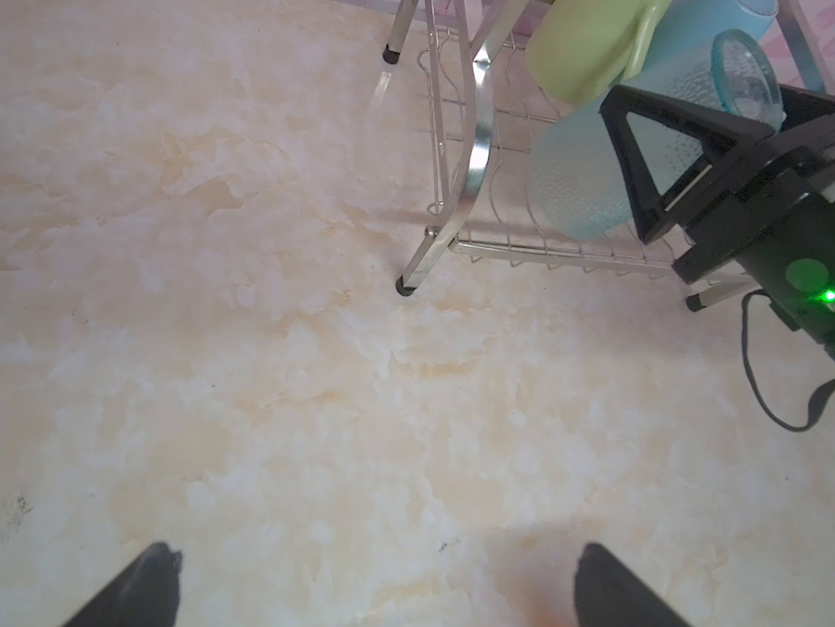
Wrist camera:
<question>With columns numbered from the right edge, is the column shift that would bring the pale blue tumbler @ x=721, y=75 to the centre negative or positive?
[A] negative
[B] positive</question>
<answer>[B] positive</answer>
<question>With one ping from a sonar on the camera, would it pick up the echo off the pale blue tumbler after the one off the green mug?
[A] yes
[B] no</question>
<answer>[B] no</answer>
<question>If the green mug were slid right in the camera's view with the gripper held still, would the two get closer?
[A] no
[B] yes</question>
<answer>[A] no</answer>
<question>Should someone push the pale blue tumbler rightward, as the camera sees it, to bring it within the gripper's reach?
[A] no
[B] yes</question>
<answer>[A] no</answer>
